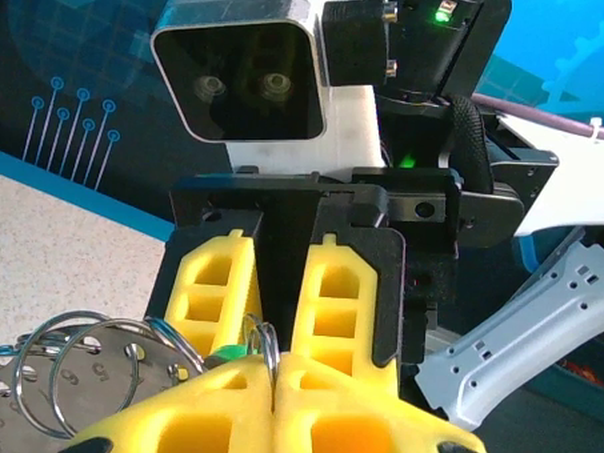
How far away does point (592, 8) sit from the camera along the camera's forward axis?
0.603 metres

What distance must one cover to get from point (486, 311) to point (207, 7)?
81.5 centimetres

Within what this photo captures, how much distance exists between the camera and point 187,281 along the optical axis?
5.55 inches

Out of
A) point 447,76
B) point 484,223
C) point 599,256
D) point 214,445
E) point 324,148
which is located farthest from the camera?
point 599,256

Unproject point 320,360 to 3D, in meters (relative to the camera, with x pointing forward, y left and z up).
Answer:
(0.124, -0.004, -0.031)

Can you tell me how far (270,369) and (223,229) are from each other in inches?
2.97

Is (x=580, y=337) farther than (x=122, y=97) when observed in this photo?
No

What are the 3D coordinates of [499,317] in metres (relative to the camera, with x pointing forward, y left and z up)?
(0.475, -0.173, -0.080)

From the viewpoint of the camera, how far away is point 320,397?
0.076 metres

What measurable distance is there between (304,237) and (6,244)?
534mm

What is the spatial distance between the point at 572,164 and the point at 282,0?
23.4 centimetres

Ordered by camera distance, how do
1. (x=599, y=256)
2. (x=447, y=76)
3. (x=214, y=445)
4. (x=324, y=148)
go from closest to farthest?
(x=214, y=445) < (x=324, y=148) < (x=447, y=76) < (x=599, y=256)

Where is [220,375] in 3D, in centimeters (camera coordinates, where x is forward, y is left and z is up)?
(8.2, 1.3, -2.3)

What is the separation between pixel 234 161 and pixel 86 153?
0.608 m

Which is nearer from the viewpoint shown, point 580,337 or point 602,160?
point 602,160

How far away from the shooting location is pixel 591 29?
24.27 inches

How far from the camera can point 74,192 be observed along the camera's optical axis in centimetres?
71.8

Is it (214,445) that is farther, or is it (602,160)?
(602,160)

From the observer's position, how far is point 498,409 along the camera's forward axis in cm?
77.3

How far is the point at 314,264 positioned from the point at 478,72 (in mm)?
145

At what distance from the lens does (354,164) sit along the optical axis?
0.577ft

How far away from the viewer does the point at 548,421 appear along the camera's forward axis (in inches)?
31.93

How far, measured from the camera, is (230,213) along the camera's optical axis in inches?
6.34
